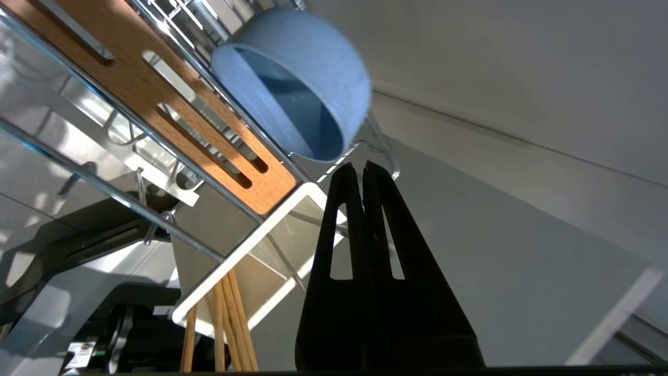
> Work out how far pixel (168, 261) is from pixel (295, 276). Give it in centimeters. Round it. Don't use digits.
Forty-two centimetres
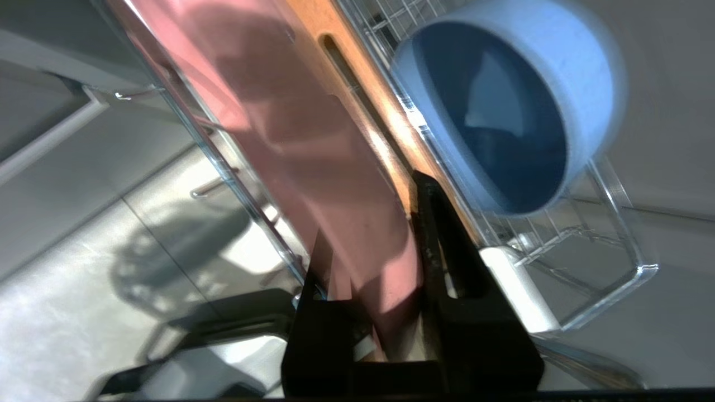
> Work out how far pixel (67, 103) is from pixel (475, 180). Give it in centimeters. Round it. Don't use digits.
Thirty-eight centimetres
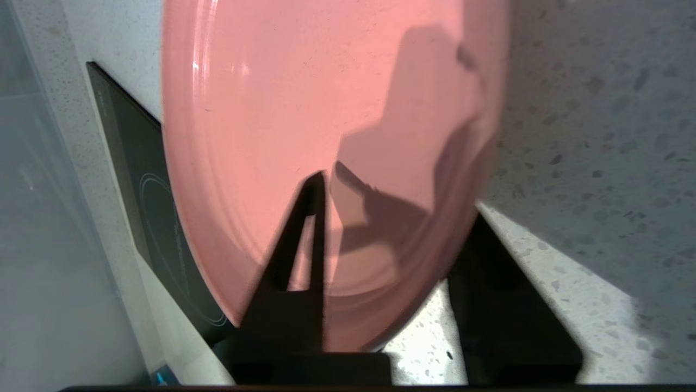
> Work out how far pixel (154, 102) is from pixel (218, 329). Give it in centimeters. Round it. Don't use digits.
Twenty-six centimetres
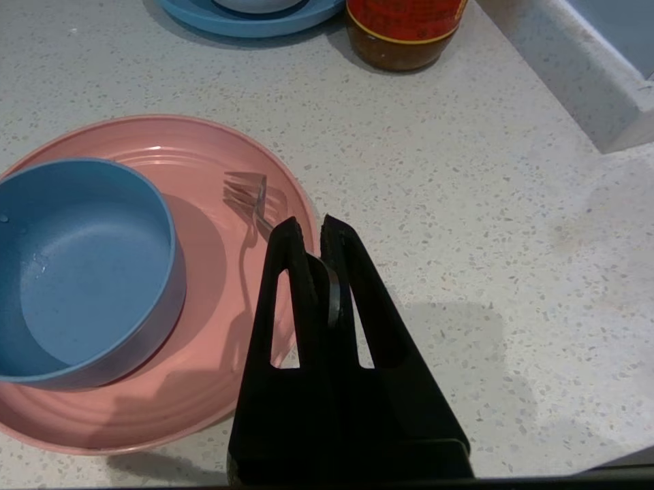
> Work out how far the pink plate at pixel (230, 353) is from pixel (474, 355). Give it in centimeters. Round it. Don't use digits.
Thirteen centimetres
